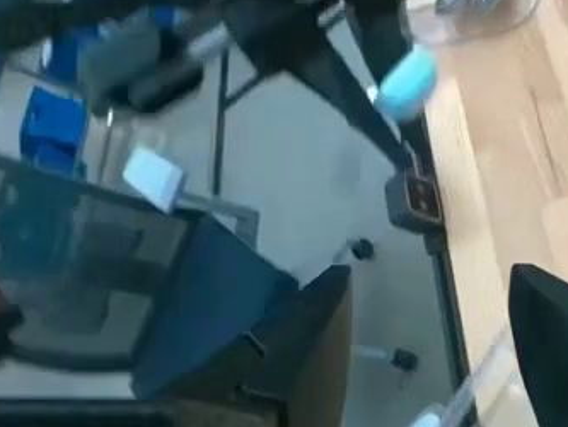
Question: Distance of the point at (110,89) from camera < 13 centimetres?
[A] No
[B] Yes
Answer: A

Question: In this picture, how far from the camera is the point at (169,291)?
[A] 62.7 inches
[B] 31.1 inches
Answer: A

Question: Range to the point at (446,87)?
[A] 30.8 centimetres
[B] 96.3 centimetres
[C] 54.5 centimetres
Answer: C

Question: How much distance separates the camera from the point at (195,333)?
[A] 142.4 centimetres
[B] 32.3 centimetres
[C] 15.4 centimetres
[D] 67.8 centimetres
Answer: A

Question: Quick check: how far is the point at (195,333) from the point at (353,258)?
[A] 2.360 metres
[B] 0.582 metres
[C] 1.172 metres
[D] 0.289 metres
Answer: B

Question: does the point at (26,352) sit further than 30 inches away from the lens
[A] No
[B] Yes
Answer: B

